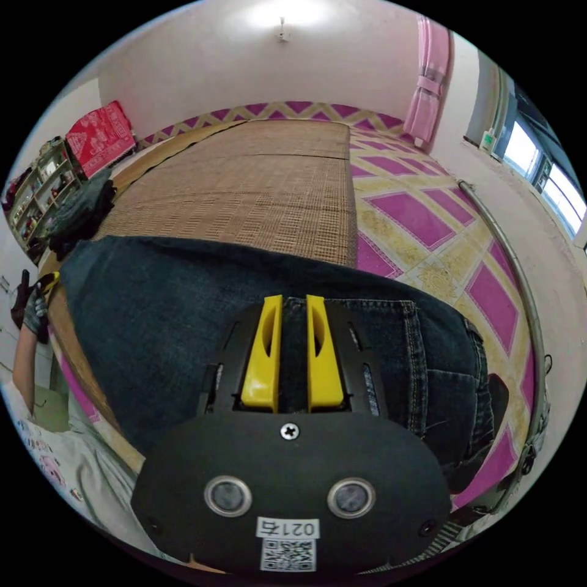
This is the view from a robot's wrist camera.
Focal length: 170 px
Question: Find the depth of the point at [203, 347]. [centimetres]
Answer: about 18.8 centimetres

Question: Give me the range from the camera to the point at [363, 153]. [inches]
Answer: about 24.1 inches

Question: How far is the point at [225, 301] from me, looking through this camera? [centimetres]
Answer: about 21.9 centimetres

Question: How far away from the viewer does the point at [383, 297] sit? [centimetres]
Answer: about 20.4 centimetres

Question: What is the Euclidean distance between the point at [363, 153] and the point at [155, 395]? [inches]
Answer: about 41.5 inches

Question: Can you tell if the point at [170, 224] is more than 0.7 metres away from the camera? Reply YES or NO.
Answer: NO

